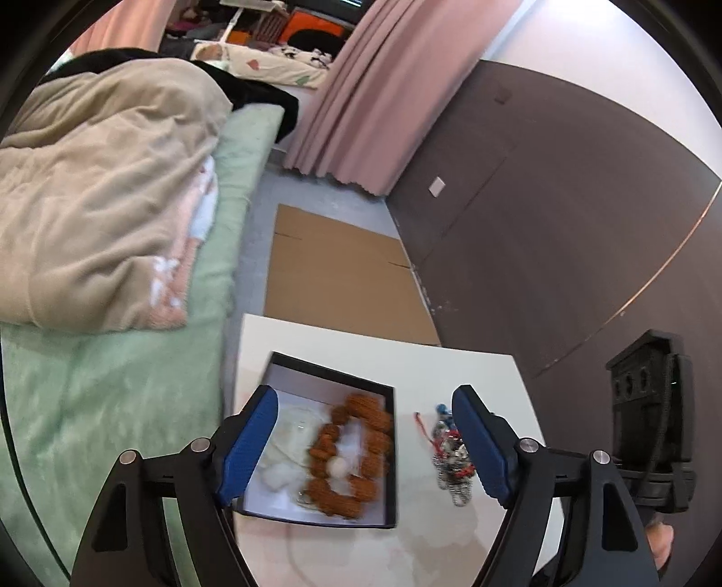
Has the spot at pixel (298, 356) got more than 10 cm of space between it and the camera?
Yep.

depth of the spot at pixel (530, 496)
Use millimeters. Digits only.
50

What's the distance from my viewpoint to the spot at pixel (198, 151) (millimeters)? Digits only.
336

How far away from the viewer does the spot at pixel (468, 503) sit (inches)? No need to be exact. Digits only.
9

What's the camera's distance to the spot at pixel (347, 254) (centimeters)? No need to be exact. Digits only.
118

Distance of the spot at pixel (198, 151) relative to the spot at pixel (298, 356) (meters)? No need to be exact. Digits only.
0.37

